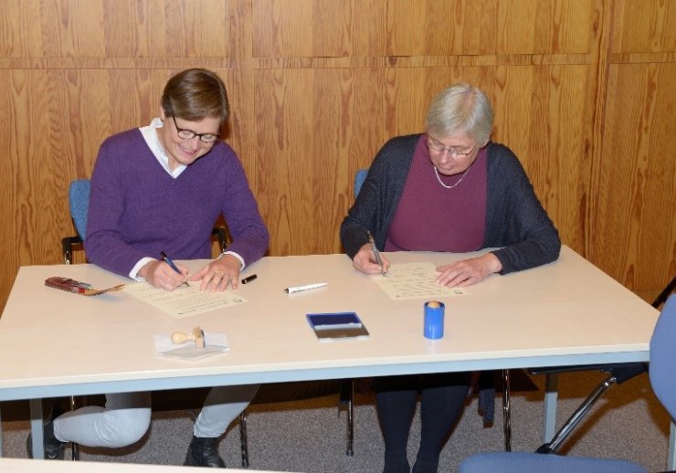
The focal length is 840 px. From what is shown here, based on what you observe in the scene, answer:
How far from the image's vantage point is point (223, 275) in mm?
2449

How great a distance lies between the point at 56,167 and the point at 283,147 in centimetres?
103

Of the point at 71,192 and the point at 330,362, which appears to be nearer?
the point at 330,362

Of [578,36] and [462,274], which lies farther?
[578,36]

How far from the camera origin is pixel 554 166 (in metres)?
4.21

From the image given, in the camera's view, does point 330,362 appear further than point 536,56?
No

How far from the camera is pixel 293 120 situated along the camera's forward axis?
3926 mm

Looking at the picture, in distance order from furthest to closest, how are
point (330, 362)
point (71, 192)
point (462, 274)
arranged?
point (71, 192) → point (462, 274) → point (330, 362)

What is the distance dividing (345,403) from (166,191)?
1.04 meters

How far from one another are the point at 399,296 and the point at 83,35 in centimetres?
207

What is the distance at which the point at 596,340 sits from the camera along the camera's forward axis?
2.09m

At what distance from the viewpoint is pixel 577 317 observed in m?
2.24

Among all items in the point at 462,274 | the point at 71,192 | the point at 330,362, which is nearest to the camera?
the point at 330,362

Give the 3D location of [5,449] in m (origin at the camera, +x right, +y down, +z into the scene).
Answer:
(-1.16, 0.75, 2.95)

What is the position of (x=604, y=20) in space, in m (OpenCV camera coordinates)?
(1.29, -1.04, 4.07)

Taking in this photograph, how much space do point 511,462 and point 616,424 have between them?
148 cm

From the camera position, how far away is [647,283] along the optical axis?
447 cm

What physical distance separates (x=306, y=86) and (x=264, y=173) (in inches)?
17.7

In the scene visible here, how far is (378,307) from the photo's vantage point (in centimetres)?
229

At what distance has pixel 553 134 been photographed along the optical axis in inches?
164

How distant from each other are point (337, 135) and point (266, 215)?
51cm

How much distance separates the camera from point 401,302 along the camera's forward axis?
91.9 inches

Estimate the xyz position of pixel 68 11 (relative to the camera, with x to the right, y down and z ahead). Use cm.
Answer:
(-115, -96, 361)
